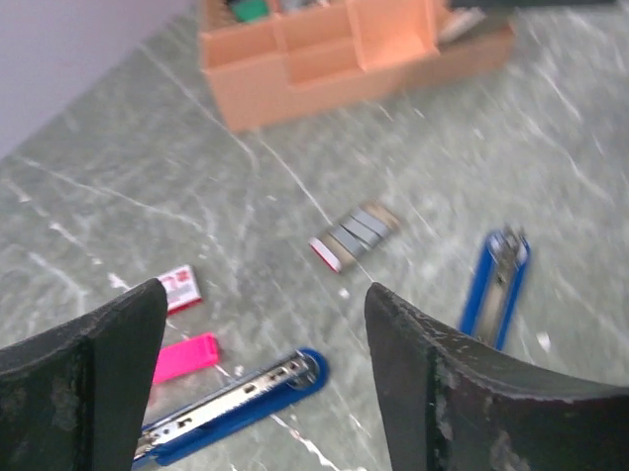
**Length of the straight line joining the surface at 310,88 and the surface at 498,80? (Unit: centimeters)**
21.0 cm.

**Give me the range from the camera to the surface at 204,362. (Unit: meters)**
0.351 m.

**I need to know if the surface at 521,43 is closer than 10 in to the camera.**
No.

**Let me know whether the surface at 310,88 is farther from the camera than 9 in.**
Yes.

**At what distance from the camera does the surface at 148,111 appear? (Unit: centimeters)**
54.2 cm.

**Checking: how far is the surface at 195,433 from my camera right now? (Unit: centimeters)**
32.0 cm.

